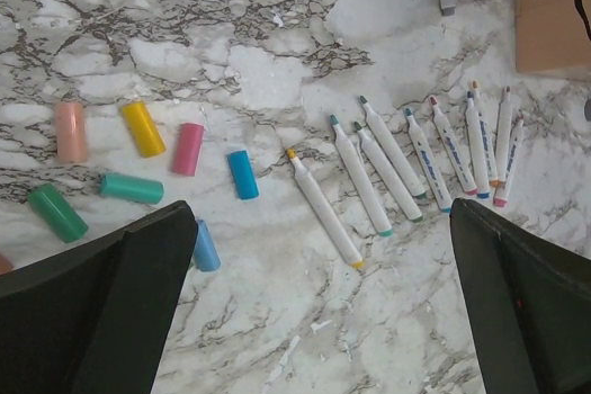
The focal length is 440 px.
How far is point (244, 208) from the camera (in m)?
0.29
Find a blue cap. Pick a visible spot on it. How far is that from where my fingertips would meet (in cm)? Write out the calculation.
Where the fingertips would meet: at (321, 209), depth ≈ 14.9 cm
Blue cap: at (247, 190), depth ≈ 28.0 cm
Forward = object depth − fingertip depth = 28.0 − 14.9 = 13.1 cm
Right of the fingertips ≈ -5.4 cm
Down from the fingertips ≈ 0.4 cm
Total distance = √(forward² + right² + down²) = √(13.1² + (-5.4)² + 0.4²) = 14.2 cm
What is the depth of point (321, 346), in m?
0.33
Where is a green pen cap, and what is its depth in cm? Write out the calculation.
Pixel: (47, 202)
Edge pixels: (36, 189), (80, 237)
Size in pixels = √((80 − 36)² + (237 − 189)²) = 65 px
Physical size ≈ 3.1 cm
Distance = focal length × physical size / size in pixels = 440 × 3.1 / 65 = 21.0 cm
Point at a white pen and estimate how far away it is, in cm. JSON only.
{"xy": [307, 182], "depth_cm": 31.0}
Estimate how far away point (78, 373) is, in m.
0.08
